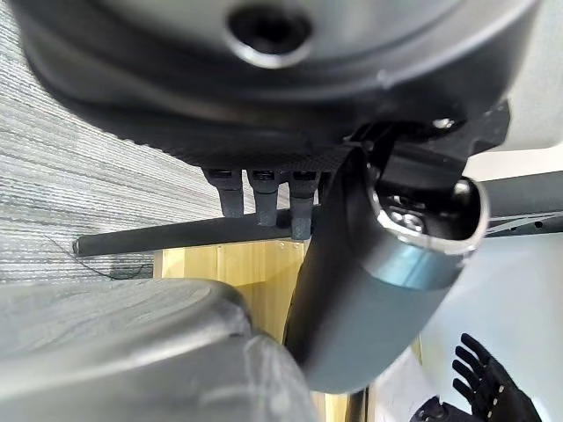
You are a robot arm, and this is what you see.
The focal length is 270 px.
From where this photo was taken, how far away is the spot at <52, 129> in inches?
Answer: 22.7 in.
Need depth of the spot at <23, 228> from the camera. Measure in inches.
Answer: 21.0 in.
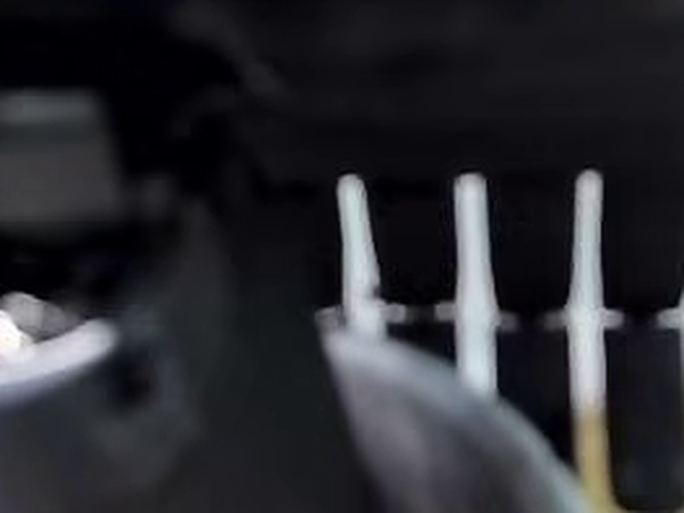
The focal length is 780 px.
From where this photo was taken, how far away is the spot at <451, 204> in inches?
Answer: 4.8 in.
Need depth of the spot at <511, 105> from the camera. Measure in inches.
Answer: 2.4 in.
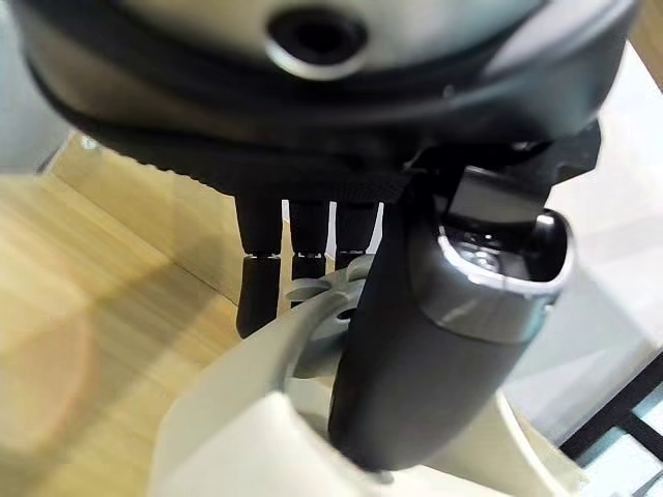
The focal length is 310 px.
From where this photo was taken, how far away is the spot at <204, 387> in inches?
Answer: 2.8 in.
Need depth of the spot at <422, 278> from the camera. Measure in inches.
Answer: 2.0 in.
